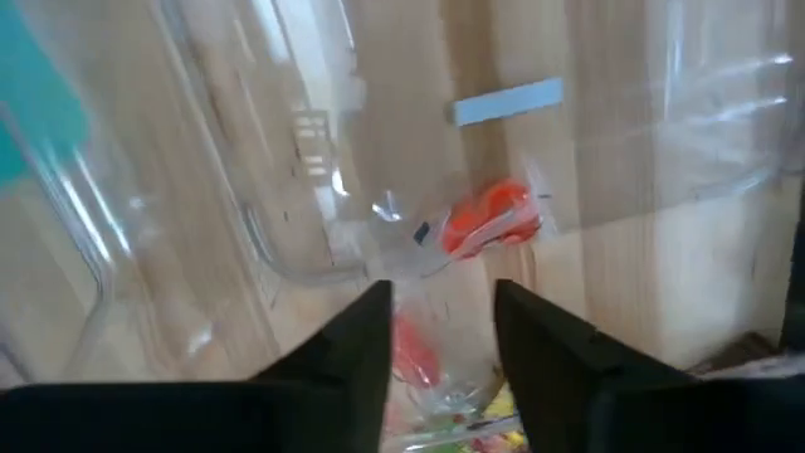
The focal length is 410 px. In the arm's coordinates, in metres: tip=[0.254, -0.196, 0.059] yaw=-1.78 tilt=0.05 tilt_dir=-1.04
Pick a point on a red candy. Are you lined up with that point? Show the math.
Red candy: at (493, 213)
Spot straight below the gripper: (429, 217)
Gap right in the image ≈ 0.028 m
Gap up in the image ≈ 0.002 m
Image right, in the arm's axes = (cos(yaw), sin(yaw)) = (cos(-1.78), sin(-1.78)) = (-0.208, -0.978)
Image up, in the arm's axes = (-sin(yaw), cos(yaw)) = (0.978, -0.208)
Move = gap right · image right + gap up · image up = 0.028 · (-0.208, -0.978) + 0.002 · (0.978, -0.208) = (-0.004, -0.028) m
Target = tip + move = (0.254, -0.196) + (-0.004, -0.028) = (0.250, -0.224) m
Distance to move = √((-0.004)² + (-0.028)²) = 0.028 m
Lined up (within 0.02 m)? 0.028 ≥ 0.02, so no
